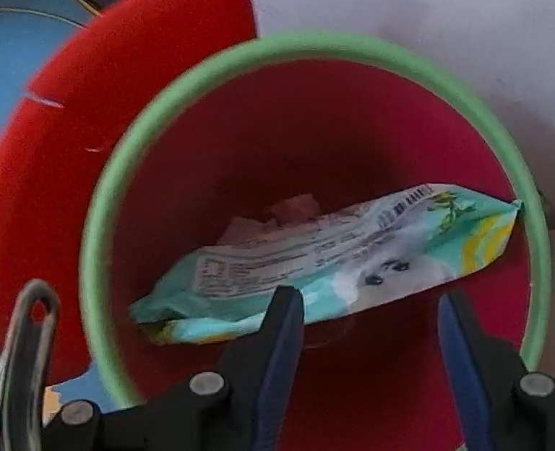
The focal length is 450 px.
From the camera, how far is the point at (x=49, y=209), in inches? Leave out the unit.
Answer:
8.1
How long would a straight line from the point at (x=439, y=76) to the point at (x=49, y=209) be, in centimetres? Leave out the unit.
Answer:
21.0
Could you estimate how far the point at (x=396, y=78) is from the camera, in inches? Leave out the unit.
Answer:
8.7
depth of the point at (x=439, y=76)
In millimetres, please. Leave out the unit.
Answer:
203
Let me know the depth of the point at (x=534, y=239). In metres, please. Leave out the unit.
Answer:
0.187
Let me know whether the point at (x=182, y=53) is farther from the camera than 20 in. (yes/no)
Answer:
No.
